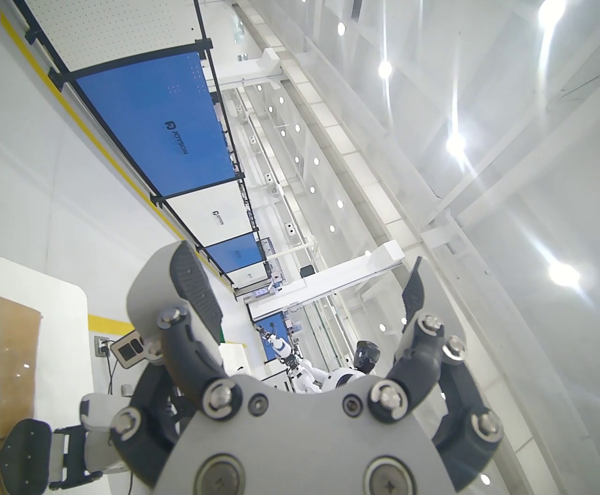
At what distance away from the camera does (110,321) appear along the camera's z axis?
1.361 metres

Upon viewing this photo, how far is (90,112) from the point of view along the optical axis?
5.633 ft

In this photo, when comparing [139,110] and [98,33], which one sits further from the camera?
[139,110]

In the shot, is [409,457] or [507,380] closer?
[409,457]

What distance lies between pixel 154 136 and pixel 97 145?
46.9cm

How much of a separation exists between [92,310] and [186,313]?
5.652 feet

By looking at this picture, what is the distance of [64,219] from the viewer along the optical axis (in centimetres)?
124.8

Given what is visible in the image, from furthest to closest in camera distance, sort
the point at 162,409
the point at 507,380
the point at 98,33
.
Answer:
the point at 507,380, the point at 98,33, the point at 162,409

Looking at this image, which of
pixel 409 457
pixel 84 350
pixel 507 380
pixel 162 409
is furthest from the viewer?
pixel 507 380

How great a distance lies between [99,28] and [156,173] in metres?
1.296

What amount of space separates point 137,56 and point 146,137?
688 millimetres

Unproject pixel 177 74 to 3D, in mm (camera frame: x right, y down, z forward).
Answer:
(-1048, -1407, 1729)

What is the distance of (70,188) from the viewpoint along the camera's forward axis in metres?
1.362

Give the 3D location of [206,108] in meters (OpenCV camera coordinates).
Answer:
(-0.935, -1.301, 2.044)

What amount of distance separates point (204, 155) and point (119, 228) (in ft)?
3.803

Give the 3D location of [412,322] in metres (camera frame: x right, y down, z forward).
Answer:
(0.040, 0.028, 0.083)

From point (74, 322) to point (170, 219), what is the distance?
2976 mm

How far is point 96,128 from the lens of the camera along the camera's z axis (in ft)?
5.978

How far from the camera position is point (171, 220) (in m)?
3.015

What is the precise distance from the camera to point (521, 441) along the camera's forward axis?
335.3 cm

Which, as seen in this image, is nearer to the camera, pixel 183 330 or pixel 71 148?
pixel 183 330

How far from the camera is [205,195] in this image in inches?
114.89

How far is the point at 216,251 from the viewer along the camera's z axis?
4.136 meters
